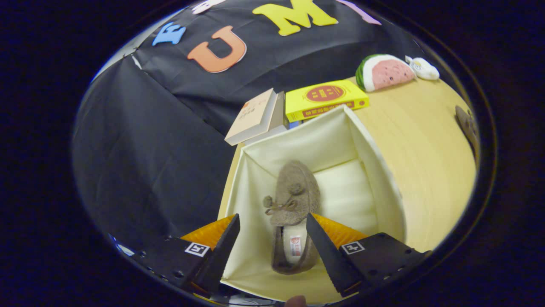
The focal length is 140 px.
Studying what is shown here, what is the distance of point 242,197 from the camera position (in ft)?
0.660

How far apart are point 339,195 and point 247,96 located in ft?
2.439

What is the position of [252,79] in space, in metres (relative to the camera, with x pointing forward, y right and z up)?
(0.635, -0.133, 0.474)

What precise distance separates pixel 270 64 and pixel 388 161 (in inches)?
27.81

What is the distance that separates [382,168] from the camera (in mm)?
99

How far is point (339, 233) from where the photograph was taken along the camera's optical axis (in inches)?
3.61

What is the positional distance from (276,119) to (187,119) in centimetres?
68.2

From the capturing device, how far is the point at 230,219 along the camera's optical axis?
0.125 metres

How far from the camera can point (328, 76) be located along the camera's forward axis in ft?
1.902

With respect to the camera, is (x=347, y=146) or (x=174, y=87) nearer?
(x=347, y=146)

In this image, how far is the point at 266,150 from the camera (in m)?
0.234

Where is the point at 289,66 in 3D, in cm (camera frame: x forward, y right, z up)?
(56.2, 6.8, 52.5)

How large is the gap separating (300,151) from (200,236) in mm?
200

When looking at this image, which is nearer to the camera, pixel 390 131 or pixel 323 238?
pixel 323 238

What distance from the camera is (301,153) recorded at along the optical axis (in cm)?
23.3

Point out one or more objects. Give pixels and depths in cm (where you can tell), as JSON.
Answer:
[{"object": "open storage box", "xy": [366, 145], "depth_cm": 13.3}, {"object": "yellow book", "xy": [325, 100], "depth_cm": 36.1}, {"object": "pale book", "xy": [255, 117], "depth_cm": 42.1}, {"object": "small white plush", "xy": [423, 68]}, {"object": "watermelon-slice plush", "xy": [383, 72]}]

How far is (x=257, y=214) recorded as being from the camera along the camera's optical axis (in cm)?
21.1

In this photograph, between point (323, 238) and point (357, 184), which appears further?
point (357, 184)
